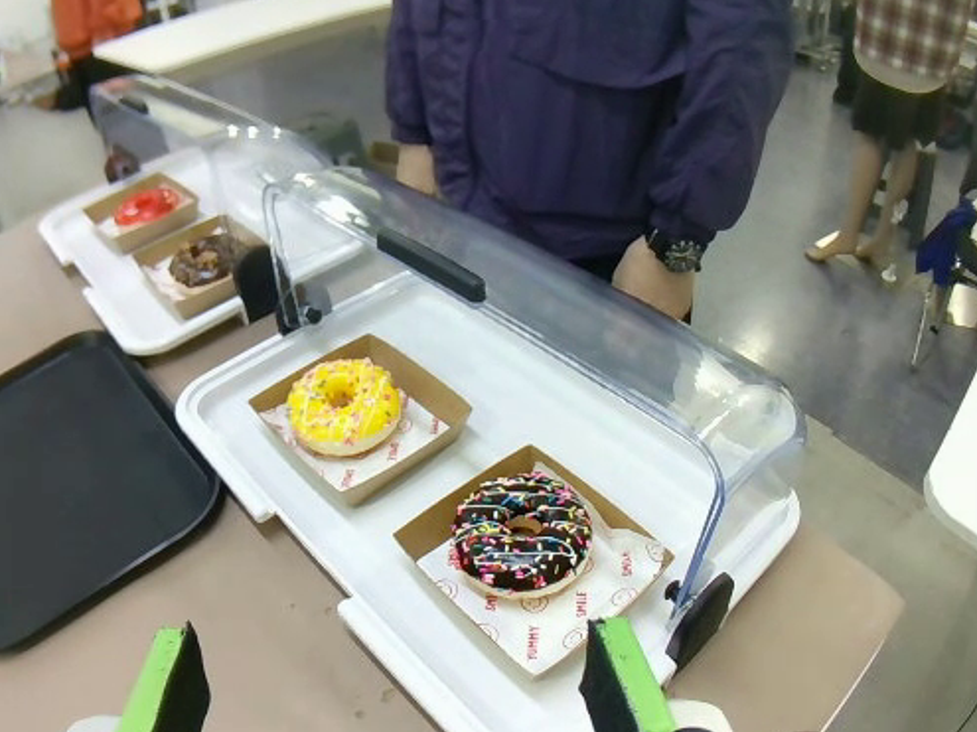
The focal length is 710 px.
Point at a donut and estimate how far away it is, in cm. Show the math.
Position in the image: (524, 527)
Edges: (452, 534), (591, 534)
Size in the image = 591 − 452 = 139 px
Real size ≈ 9.1 cm
Distance from the camera = focal length × real size / size in the image = 710 × 9.1 / 139 = 46.5 cm
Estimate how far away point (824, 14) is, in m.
3.506
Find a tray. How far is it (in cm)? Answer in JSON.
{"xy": [58, 478], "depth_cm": 57.6}
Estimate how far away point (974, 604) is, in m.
1.270
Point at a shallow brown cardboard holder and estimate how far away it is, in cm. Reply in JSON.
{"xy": [423, 389], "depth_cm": 59.5}
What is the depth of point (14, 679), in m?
0.433
